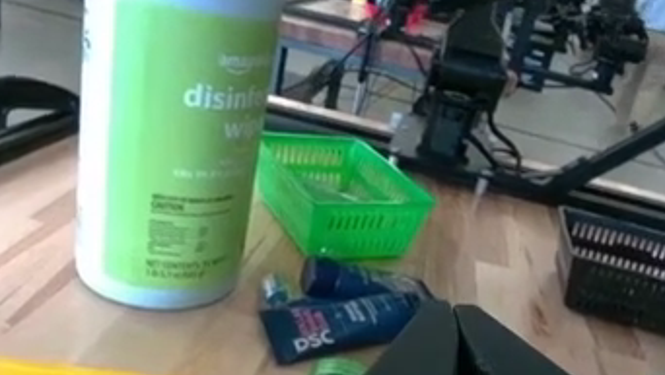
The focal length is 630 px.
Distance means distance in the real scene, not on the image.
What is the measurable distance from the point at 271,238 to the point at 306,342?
16.0cm

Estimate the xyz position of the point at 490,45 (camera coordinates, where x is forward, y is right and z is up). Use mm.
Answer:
(705, 179, 158)

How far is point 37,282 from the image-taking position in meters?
0.41

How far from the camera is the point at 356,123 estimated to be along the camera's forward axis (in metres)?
0.88

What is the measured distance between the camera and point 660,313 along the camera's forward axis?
482mm

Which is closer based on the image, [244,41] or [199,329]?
[244,41]

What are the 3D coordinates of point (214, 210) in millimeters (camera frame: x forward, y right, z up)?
(390, -70, -15)

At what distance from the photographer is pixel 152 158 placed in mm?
367

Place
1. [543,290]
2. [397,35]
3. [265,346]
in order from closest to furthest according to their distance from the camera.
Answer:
1. [265,346]
2. [543,290]
3. [397,35]

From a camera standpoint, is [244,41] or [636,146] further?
[636,146]

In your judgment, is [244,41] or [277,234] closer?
[244,41]

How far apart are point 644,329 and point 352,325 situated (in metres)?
0.27

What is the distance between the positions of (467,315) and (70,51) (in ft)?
16.26

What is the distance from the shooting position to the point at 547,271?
0.57 meters

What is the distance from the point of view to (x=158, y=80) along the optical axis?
35.0cm

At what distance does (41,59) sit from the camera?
4274 millimetres

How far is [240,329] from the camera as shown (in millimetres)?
404

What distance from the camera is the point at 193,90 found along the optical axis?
1.158 ft

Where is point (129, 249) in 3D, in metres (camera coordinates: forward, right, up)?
(0.391, -0.121, -0.038)

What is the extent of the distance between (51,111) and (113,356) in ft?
1.27

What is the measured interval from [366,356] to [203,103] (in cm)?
18.3

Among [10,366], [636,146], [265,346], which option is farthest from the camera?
[636,146]
